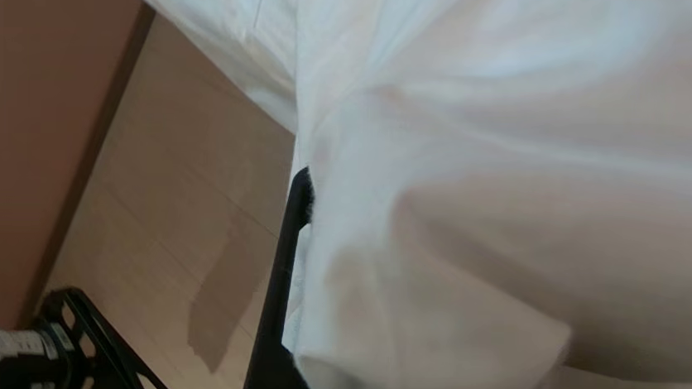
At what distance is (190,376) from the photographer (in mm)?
1202

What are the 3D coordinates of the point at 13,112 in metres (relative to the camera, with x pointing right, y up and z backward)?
(-0.833, 0.205, -1.299)

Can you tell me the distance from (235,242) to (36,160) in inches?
26.16

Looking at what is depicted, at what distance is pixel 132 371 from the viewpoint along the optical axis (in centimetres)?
46.6

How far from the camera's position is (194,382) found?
1.191 metres

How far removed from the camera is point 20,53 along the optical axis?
1246 mm

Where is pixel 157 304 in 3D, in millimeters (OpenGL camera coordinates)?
(-472, -277, -1306)

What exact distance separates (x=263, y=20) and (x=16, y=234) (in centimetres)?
140.9

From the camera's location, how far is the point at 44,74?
1.307 m

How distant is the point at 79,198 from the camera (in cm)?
156.1

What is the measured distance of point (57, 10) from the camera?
1263mm

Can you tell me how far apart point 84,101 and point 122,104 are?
4.39 inches

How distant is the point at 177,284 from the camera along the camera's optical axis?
4.160 feet

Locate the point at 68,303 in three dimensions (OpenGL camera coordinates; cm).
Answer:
(-28.6, -11.2, -53.0)

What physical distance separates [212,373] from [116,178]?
0.651 meters

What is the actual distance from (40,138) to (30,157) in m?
0.061

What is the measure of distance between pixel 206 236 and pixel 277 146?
0.291m

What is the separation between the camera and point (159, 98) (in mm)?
1390
